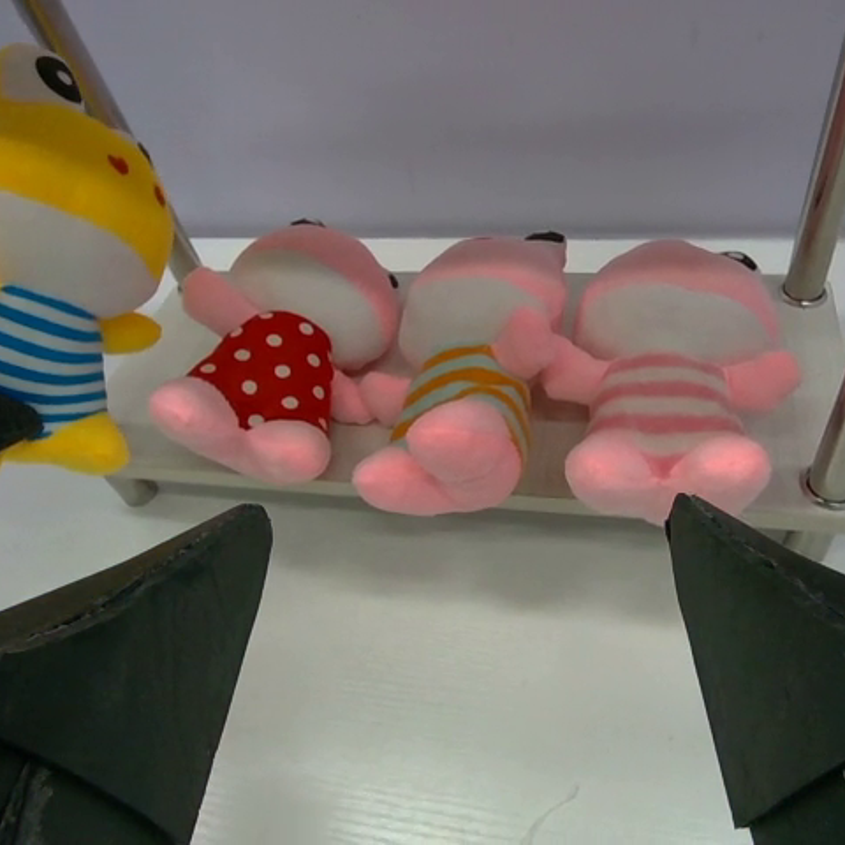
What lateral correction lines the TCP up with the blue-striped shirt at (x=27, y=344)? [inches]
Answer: left: 8.3
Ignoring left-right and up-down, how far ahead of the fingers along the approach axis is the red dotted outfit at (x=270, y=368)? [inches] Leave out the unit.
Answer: 7.7
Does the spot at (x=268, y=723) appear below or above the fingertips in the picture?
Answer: below
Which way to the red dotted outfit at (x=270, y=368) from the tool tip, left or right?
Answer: left
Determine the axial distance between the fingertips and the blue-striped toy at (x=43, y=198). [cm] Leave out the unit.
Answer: 19.4
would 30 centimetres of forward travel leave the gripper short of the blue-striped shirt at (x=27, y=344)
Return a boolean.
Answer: false
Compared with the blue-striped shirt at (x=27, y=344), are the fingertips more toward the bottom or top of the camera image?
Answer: bottom
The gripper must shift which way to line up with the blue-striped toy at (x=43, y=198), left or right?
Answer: left
